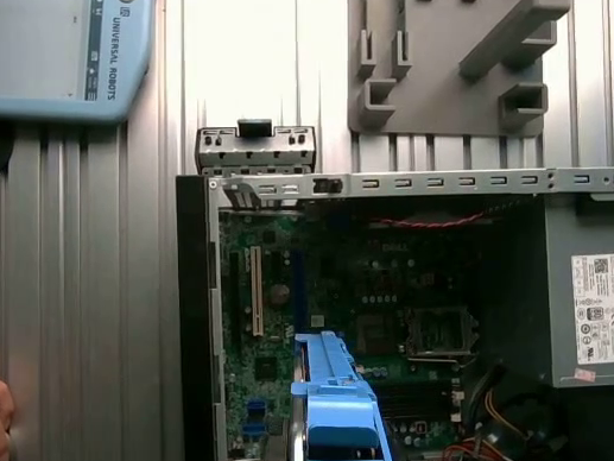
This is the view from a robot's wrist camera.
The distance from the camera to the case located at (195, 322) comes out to 29.9 centimeters.
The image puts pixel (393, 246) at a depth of 47.0 centimeters.
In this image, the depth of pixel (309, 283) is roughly 46.1 centimeters.
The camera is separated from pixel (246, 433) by 44.4 centimeters.
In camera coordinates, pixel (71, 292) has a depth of 45.9 centimeters.
